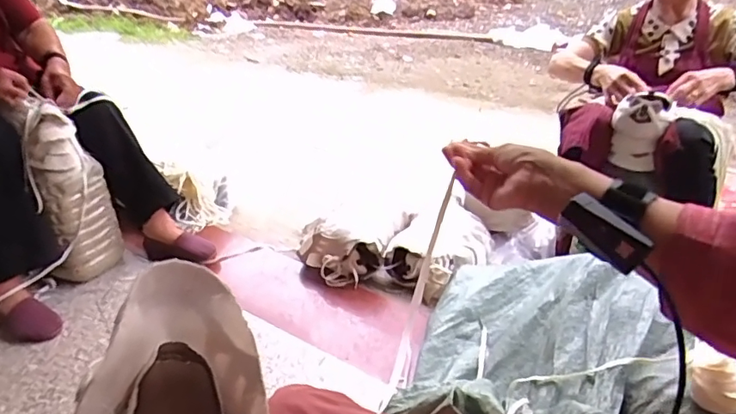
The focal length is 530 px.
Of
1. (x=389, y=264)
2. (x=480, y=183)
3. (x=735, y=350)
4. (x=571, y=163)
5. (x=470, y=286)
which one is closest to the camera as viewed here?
(x=735, y=350)

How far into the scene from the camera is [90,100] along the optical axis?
4.294ft

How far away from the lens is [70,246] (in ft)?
4.27

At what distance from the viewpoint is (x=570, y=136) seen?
4.310ft

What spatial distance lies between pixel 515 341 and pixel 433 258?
338 millimetres

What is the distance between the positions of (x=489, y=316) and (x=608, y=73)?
817mm

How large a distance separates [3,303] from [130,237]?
0.35 meters

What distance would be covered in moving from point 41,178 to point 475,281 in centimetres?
101.3

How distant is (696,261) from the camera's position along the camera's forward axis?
0.40 meters

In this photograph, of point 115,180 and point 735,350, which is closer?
point 735,350

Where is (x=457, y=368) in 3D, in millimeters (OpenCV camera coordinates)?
(168, 302, 995)

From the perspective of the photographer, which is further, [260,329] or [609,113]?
[609,113]

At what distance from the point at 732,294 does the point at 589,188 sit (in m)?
0.14

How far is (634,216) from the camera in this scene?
44.1cm

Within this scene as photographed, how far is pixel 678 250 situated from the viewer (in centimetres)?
40.6

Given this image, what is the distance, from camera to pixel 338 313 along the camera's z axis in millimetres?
1251

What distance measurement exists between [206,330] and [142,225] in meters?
1.12

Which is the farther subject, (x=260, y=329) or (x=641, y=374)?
(x=260, y=329)

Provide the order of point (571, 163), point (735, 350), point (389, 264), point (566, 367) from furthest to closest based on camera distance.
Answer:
point (389, 264), point (566, 367), point (571, 163), point (735, 350)

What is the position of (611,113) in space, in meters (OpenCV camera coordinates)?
(0.624, -0.239, 1.358)

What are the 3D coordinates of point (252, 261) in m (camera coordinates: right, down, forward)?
(-0.313, 0.148, 1.436)

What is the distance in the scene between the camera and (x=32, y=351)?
115.1cm

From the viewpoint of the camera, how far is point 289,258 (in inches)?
55.72
